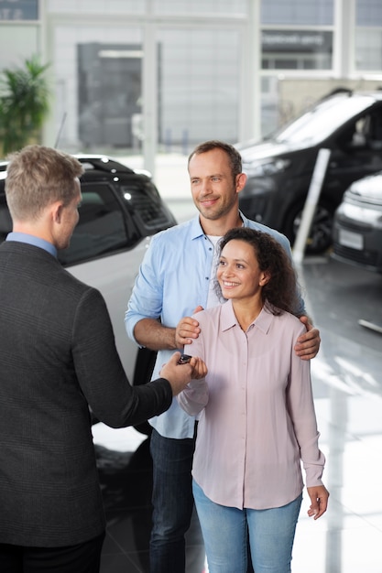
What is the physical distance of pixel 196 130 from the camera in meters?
18.0

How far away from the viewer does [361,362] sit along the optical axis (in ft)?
23.5

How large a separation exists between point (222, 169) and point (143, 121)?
47.9 ft

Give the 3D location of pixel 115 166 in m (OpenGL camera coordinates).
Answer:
(-0.41, 0.66, -5.40)

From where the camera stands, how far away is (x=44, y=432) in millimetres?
2342

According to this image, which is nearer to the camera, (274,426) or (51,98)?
(274,426)

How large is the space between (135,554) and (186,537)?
28 cm

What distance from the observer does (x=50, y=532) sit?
7.82ft

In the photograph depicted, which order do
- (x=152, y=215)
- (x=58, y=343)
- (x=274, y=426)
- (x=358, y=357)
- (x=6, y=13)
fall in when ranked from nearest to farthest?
(x=58, y=343)
(x=274, y=426)
(x=152, y=215)
(x=358, y=357)
(x=6, y=13)

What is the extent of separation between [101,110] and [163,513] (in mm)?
14767

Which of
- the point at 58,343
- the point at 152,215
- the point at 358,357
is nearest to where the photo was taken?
the point at 58,343

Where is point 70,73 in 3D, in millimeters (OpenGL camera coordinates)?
(-2105, 3735, -17250)

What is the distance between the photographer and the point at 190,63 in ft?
58.2

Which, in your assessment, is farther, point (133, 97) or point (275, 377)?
point (133, 97)

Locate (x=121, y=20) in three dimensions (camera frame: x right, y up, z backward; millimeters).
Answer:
(-1202, 4595, -16984)

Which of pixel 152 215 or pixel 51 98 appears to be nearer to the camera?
pixel 152 215

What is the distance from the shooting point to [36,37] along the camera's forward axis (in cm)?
1681

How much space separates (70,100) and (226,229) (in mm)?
14558

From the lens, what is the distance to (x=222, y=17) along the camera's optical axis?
17.5 m

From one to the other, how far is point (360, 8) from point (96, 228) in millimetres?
14346

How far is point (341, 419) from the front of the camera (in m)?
5.88

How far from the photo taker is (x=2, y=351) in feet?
7.64

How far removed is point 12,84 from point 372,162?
687cm
